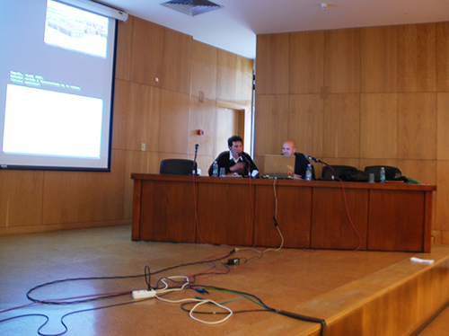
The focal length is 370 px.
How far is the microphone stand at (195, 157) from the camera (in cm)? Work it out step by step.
Opposite edges: (196, 143), (194, 175)
Real size ≈ 36.5 cm
Size in the image = √((196 - 194)² + (175 - 143)²) = 32 px
Depth = focal length × real size / size in the image = 370 × 36.5 / 32 = 422.0 cm
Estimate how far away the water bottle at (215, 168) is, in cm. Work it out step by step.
Opposite edges: (215, 160), (215, 176)
Real size ≈ 20.1 cm
Size in the image = 176 - 160 = 16 px
Depth = focal length × real size / size in the image = 370 × 20.1 / 16 = 464.8 cm
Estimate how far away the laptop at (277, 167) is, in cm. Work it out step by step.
Opposite edges: (263, 166), (294, 166)
Real size ≈ 34.3 cm
Size in the image = 294 - 263 = 31 px
Depth = focal length × real size / size in the image = 370 × 34.3 / 31 = 409.4 cm
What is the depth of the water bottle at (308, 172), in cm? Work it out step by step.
Opposite edges: (309, 162), (308, 180)
Real size ≈ 20.2 cm
Size in the image = √((309 - 308)² + (180 - 162)²) = 18 px
Depth = focal length × real size / size in the image = 370 × 20.2 / 18 = 415.2 cm
